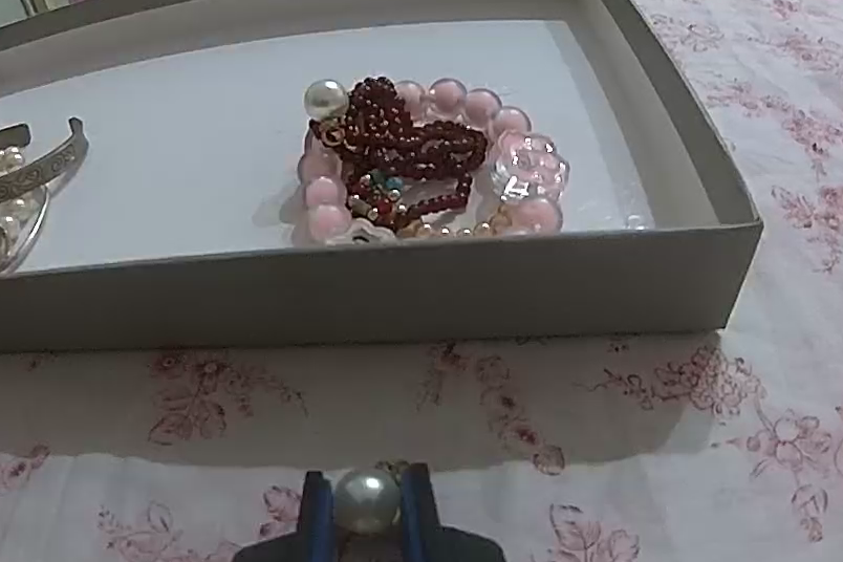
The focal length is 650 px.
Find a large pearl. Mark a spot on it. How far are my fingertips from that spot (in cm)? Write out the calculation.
Where the fingertips would meet: at (371, 512), depth ≈ 12.9 cm
Large pearl: at (367, 501), depth ≈ 12.0 cm
Ahead = object depth - fingertip depth = 12.0 - 12.9 = -0.9 cm
Right of the fingertips ≈ -0.1 cm
Down from the fingertips ≈ -0.5 cm
Straight-line distance = sqrt(ahead^2 + right^2 + down^2) = sqrt((-0.9)^2 + (-0.1)^2 + (-0.5)^2) = 1.0 cm
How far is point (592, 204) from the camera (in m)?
0.17
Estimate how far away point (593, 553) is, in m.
0.12
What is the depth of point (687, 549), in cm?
11.2
